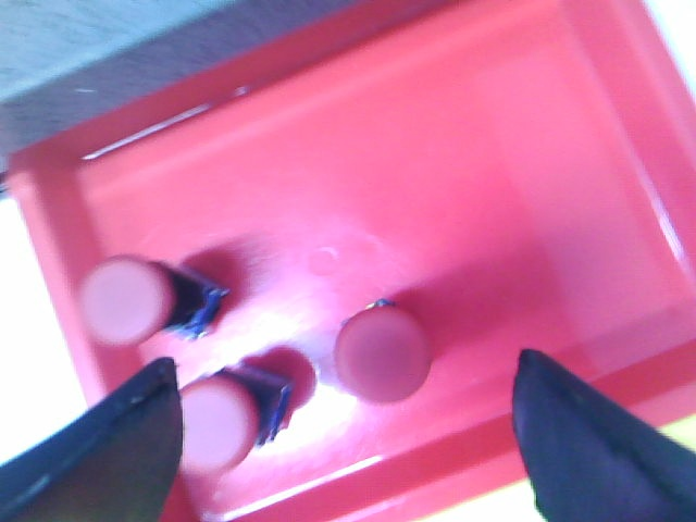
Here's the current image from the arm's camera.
- how far forward along the gripper's pointing direction is the red tray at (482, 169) relative to the finger tips
Measure in inches. Roughly is fine. Number only.
= 8
- Do I correct left or right to get aligned with the red tray?
= right
